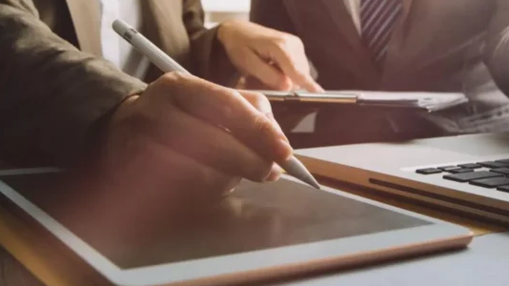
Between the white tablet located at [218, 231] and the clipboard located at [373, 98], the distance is 27.8cm.
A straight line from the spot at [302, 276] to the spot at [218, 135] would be 9.5cm long.
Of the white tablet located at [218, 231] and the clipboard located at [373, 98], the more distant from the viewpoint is the clipboard.
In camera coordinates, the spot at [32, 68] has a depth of 50.3cm.
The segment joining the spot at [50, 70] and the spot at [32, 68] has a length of 1.6cm.
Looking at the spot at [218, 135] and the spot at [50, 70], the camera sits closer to the spot at [218, 135].
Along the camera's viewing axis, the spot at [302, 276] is 34.6cm out.
